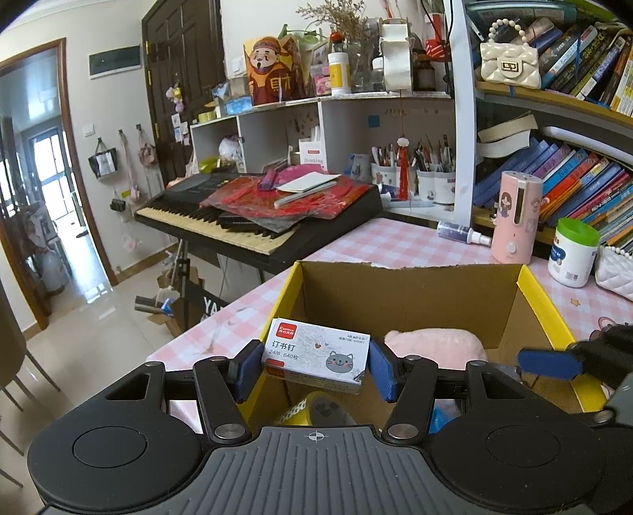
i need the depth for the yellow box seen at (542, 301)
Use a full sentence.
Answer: Relative to the camera, the yellow box seen at (542, 301) sits at a depth of 207 millimeters.
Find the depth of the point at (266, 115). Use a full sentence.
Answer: The point at (266, 115) lies at roughly 1043 millimeters from the camera.
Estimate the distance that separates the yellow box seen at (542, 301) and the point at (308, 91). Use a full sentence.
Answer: The estimated distance from the point at (308, 91) to the yellow box seen at (542, 301) is 884 millimeters.
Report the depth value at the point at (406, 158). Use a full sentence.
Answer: Measured from the camera, the point at (406, 158) is 598 millimeters away.
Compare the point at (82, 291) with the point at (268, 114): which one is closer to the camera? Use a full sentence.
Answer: Between the point at (82, 291) and the point at (268, 114), the one more in the foreground is the point at (268, 114).
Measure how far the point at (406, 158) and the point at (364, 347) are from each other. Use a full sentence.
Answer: As the crow flies, the point at (406, 158) to the point at (364, 347) is 564 millimeters.
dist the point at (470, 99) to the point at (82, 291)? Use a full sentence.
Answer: In the real scene, the point at (470, 99) and the point at (82, 291) are separated by 3054 millimeters, point to point.
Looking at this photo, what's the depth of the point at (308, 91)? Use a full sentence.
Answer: Looking through the camera, the point at (308, 91) is about 811 millimeters away.
